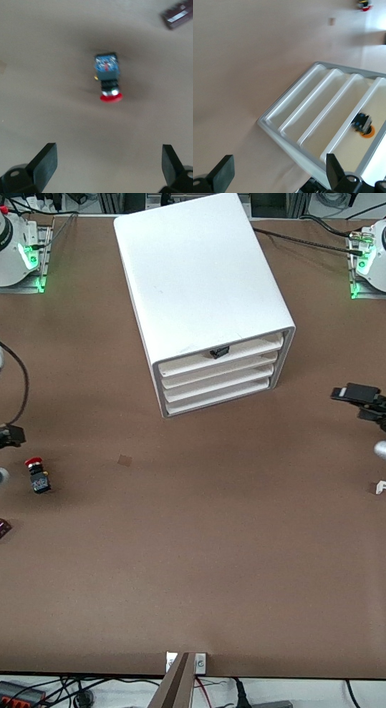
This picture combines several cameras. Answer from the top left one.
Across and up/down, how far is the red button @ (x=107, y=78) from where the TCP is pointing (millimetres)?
left 12 millimeters, up 53 millimeters

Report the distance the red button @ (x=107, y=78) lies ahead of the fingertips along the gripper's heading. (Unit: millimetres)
126 millimeters

